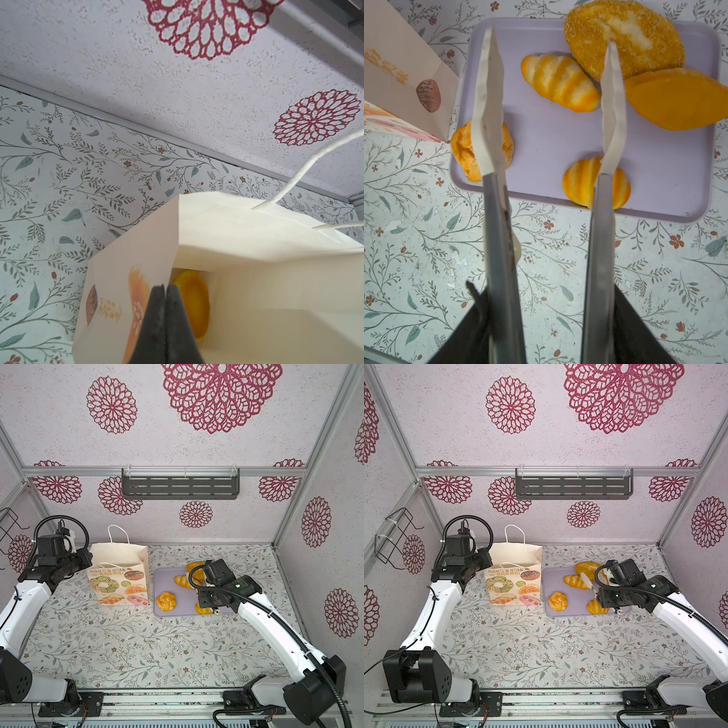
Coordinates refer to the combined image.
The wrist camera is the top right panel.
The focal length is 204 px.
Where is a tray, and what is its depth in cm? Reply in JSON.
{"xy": [673, 177], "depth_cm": 28.8}
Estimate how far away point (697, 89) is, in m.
0.238
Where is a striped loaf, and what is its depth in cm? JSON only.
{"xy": [559, 83], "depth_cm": 28.6}
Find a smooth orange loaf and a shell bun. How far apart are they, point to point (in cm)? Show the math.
Smooth orange loaf: at (679, 99), depth: about 24.7 cm
Shell bun: at (578, 186), depth: about 26.4 cm
Difference in the image plane: about 15.6 cm
Depth difference = 26.4 - 24.7 = 1.7 cm
Distance = sqrt(difference in the image plane^2 + depth difference^2) = sqrt(15.6^2 + 1.7^2) = 15.7 cm
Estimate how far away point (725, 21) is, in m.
0.301
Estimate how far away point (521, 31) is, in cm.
33.8
